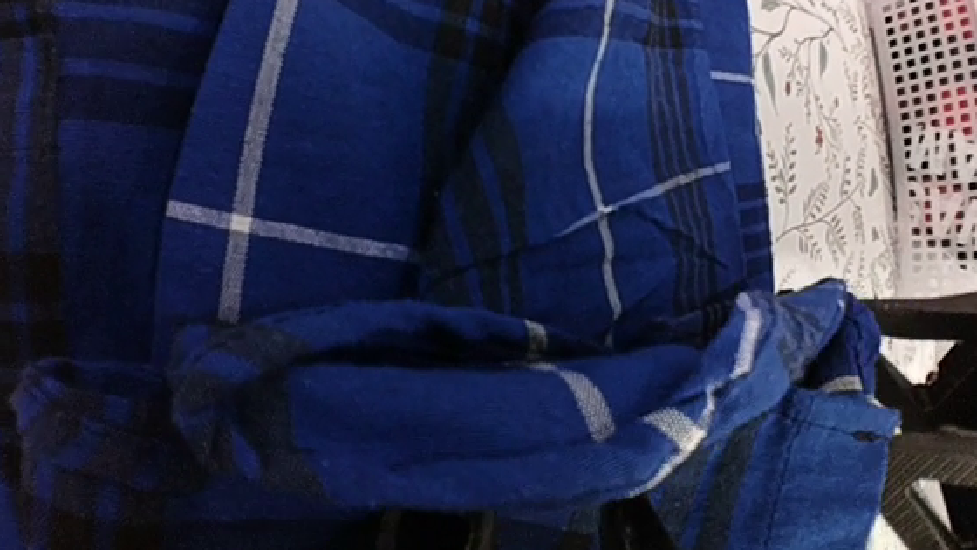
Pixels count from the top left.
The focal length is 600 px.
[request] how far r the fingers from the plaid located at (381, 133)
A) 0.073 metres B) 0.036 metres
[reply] A
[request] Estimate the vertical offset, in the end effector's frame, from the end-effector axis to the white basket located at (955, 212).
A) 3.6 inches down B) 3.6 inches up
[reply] A
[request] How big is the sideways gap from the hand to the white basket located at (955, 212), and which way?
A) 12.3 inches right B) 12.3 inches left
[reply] A
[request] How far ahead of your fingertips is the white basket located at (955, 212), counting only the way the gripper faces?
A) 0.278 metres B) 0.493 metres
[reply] A
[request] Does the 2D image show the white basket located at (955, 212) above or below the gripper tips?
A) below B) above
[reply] B
